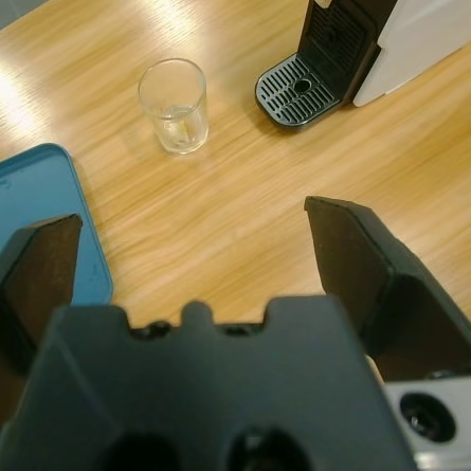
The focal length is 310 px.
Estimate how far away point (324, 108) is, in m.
0.364
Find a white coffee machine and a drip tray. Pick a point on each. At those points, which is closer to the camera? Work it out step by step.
White coffee machine: at (382, 20), depth ≈ 25.8 cm
Drip tray: at (293, 95), depth ≈ 37.1 cm
Comparison: 25.8 < 37.1
Closer: white coffee machine
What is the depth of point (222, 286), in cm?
35.6
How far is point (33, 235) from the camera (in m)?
0.091
